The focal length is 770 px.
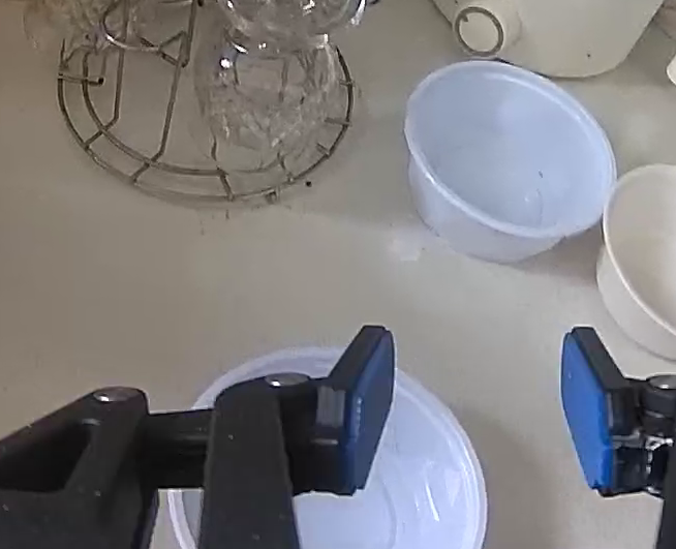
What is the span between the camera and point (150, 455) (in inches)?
3.81

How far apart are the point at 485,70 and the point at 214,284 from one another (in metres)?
0.19

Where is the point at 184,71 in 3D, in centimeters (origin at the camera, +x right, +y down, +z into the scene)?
(-9.0, -11.3, 42.9)

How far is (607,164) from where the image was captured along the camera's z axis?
1.312 ft

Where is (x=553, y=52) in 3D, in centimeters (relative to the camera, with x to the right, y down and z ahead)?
(13.7, -14.2, 47.0)

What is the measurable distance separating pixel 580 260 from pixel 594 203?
0.147 ft

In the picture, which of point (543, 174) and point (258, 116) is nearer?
point (258, 116)

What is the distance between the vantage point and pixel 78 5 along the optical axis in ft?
1.11

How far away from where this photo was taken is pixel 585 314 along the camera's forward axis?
1.313ft

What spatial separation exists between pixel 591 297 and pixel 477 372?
0.09 meters

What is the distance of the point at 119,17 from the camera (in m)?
0.33

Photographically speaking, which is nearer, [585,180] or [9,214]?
[9,214]

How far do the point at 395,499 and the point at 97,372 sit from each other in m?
0.14

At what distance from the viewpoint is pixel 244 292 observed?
1.213ft

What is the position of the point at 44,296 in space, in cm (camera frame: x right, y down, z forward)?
(-13.8, 1.3, 34.6)

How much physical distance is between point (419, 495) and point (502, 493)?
0.05 m

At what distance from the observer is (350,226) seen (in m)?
0.40

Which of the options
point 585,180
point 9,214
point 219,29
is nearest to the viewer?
point 219,29

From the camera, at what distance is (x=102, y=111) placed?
0.40 m

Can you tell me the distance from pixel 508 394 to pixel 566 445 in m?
0.04

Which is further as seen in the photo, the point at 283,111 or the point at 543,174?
the point at 543,174

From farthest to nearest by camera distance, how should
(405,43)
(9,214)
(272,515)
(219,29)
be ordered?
(405,43) > (9,214) > (219,29) > (272,515)

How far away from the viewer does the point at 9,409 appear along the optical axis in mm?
315
